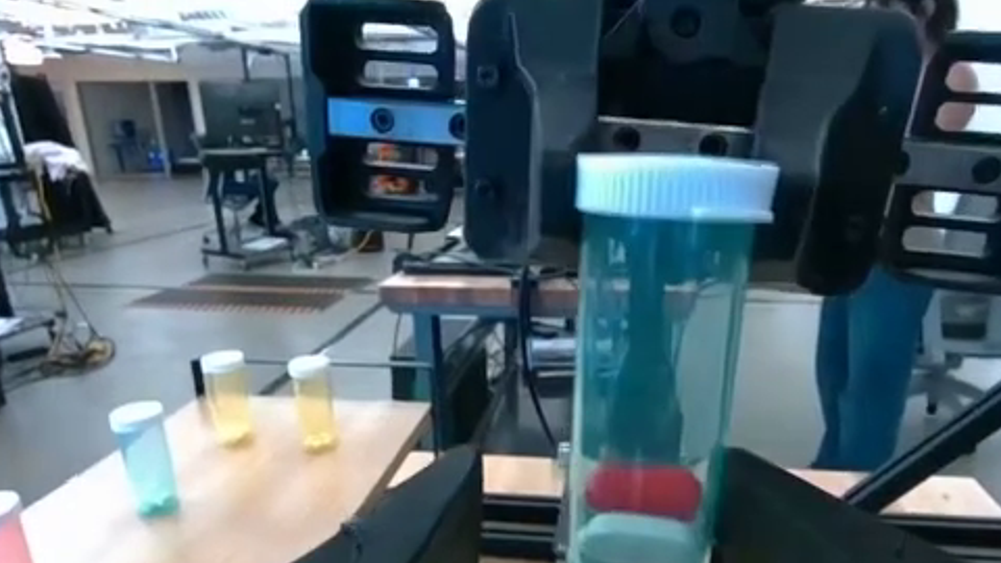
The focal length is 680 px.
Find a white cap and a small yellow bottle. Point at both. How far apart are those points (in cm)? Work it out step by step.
White cap: pixel (639, 186), depth ≈ 9.1 cm
Small yellow bottle: pixel (309, 368), depth ≈ 45.6 cm
Difference in the image plane ≈ 17.6 cm
Depth difference = 45.6 - 9.1 = 36.5 cm
Distance = √(difference in the image plane² + depth difference²) = √(17.6² + 36.5²) = 40.5 cm
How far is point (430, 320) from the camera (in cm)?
161.1
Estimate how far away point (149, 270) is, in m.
5.117
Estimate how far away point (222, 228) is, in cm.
533.1
